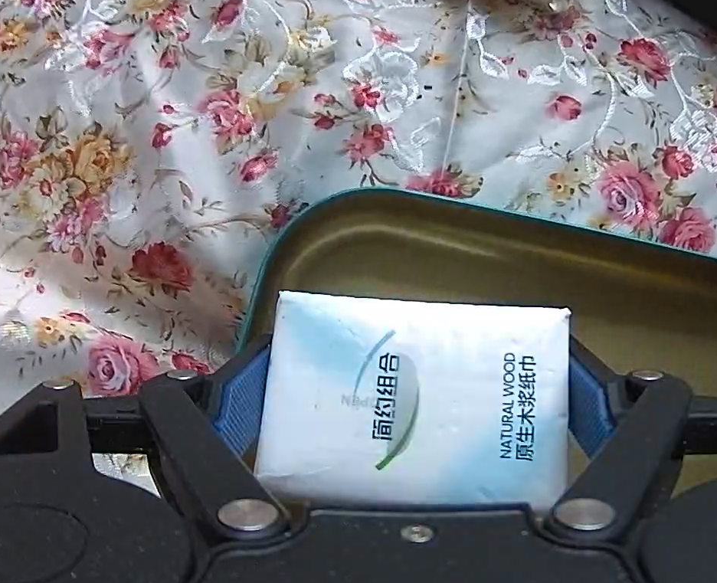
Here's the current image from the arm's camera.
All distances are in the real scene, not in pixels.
Q1. Work out how far pixel (690, 90) is from pixel (24, 71). Roughly is fine.
A1. approximately 13 inches

Q2. Work out how far pixel (476, 221) is from pixel (281, 107). Roughly is fine.
A2. approximately 3 inches

Q3. Work out how far pixel (599, 335) is from pixel (540, 195). Roughly is fine.
A3. approximately 2 inches

Q4. What distance is pixel (540, 195) from the camera at? Roughly is fine.
A4. approximately 8 inches

Q5. what depth is pixel (690, 90) at
Roughly is fine.
A5. approximately 9 inches

Q6. So which is further, pixel (24, 71) or pixel (476, 221)?
A6. pixel (24, 71)

Q7. Are the camera and pixel (281, 107) separated by more than 16 inches? Write 1 for yes and 0 for no.
A7. 0

Q8. Is pixel (17, 110) more than 5 inches from where the picture was taken? Write 1 for yes and 0 for no.
A8. 1

